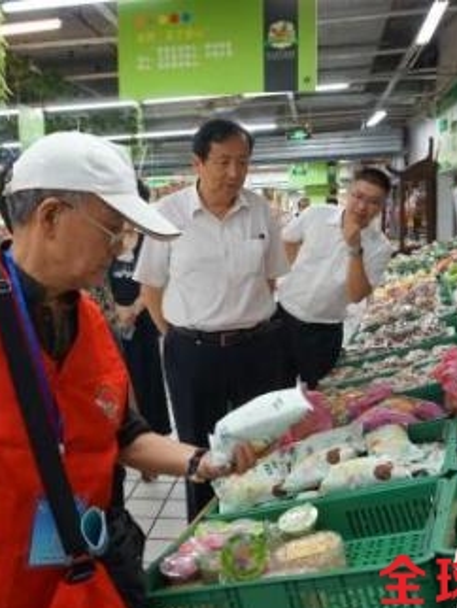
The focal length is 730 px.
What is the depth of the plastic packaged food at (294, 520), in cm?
179.8
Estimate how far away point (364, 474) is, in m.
1.945
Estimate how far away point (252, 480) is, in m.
2.080
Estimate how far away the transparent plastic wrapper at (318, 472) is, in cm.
207.8
